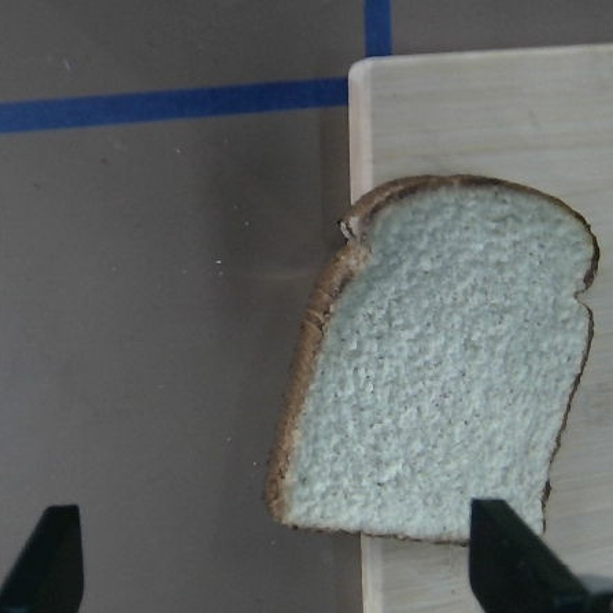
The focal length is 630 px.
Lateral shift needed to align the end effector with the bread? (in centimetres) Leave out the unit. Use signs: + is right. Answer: +6.7
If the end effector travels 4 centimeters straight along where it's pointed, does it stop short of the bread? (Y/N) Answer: Y
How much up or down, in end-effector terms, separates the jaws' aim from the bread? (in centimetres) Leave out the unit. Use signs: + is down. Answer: -3.8
